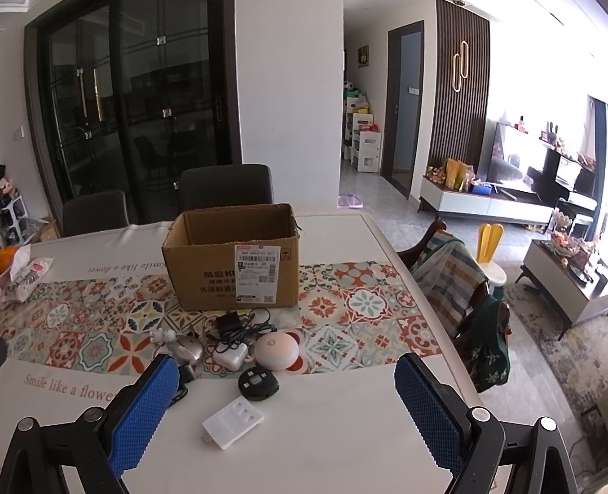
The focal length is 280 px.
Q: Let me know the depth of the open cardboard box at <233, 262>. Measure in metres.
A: 0.45 m.
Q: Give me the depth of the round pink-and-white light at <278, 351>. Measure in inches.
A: 16 in.
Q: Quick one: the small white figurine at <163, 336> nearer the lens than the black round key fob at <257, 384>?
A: no
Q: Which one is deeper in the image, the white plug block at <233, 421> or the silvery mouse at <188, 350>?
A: The silvery mouse is further away.
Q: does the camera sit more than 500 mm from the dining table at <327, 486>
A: no
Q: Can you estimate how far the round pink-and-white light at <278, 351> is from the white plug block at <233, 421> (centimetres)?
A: Roughly 13 cm in a straight line.
